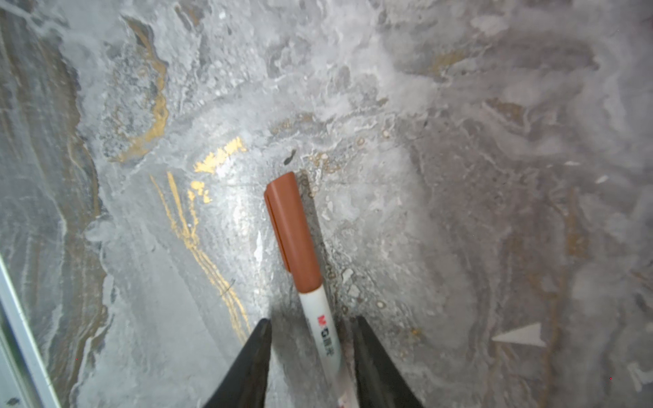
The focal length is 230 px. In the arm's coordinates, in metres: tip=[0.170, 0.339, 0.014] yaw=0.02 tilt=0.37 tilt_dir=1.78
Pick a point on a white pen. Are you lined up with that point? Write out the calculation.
White pen: pixel (324, 339)
Going straight down, the gripper lands at: (315, 331)
Offset right in the image ≈ 0.004 m
Offset up in the image ≈ 0.003 m
Image right, in the arm's axes = (cos(yaw), sin(yaw)) = (cos(0.02), sin(0.02)) = (1.000, 0.020)
Image up, in the arm's axes = (-sin(yaw), cos(yaw)) = (-0.020, 1.000)
Move = offset right × image right + offset up × image up = 0.004 × (1.000, 0.020) + 0.003 × (-0.020, 1.000) = (0.004, 0.003) m
New position = tip + move = (0.170, 0.339) + (0.004, 0.003) = (0.174, 0.342) m
Length of the move = √(0.004² + 0.003²) = 0.005 m
Lined up (within 0.02 m)? 0.005 < 0.02, so yes
